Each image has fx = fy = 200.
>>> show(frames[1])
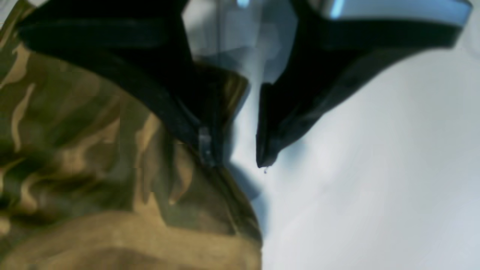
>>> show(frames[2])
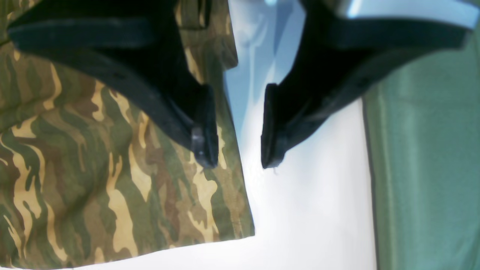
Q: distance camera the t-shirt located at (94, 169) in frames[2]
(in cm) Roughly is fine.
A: 21 centimetres or so.
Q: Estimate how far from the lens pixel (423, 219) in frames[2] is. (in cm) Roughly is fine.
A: 19 centimetres.
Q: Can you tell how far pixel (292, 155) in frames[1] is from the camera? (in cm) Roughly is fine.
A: 15 centimetres, roughly.
